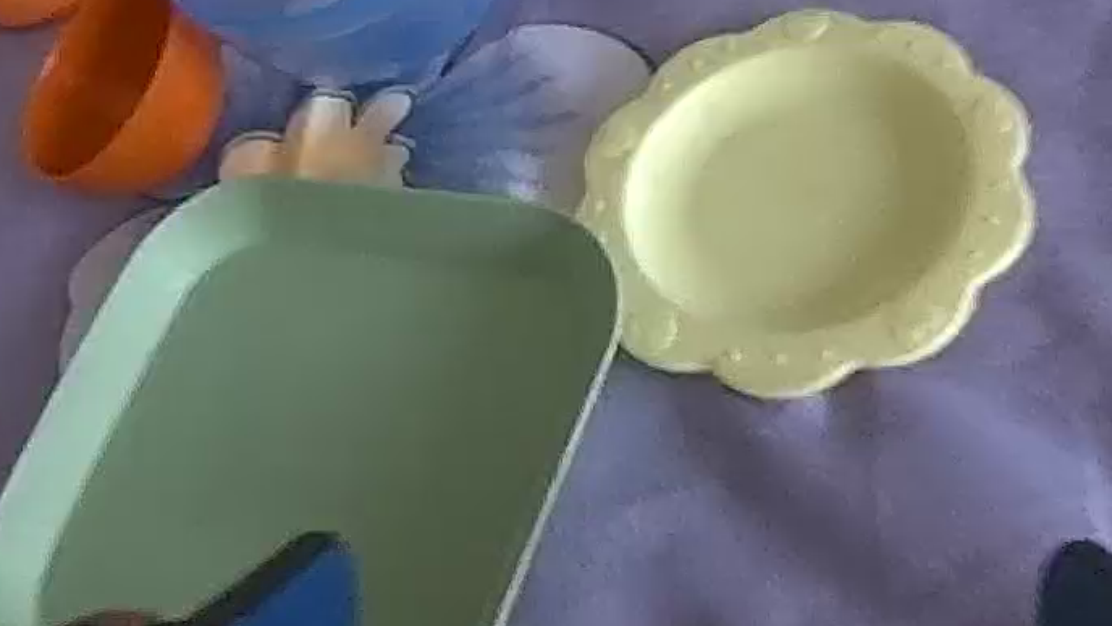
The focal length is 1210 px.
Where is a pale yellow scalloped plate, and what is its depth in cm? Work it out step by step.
Location: (805, 207)
Edge pixels: (615, 263), (1029, 131)
Span in the image = √((1029 − 615)² + (263 − 131)²) = 435 px
True span ≈ 9.2 cm
Distance = focal length × true span ÷ span in the image = 1210 × 9.2 ÷ 435 = 25.6 cm
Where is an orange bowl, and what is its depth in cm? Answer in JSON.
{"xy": [113, 60], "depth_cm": 32.0}
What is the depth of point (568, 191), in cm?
27.7
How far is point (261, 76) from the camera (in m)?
0.34
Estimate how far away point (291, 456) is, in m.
0.26
